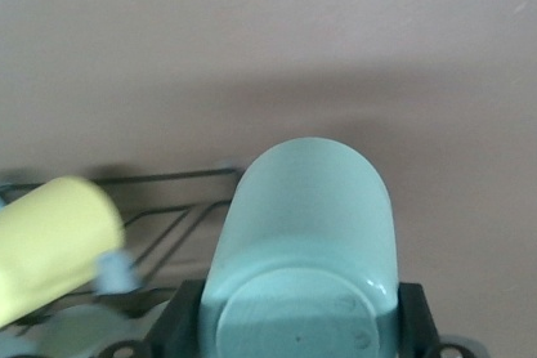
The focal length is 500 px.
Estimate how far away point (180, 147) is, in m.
0.419
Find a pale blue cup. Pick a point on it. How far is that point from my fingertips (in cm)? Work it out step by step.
Where the fingertips would meet: at (305, 307), depth ≈ 16.4 cm
Pale blue cup: at (299, 304), depth ≈ 13.4 cm
Forward = object depth - fingertip depth = 13.4 - 16.4 = -3.0 cm
Right of the fingertips ≈ 0.0 cm
Down from the fingertips ≈ -1.2 cm
Straight-line distance = sqrt(forward^2 + right^2 + down^2) = sqrt((-3.0)^2 + 0.0^2 + (-1.2)^2) = 3.2 cm
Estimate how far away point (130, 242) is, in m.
0.437
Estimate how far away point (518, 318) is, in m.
0.442
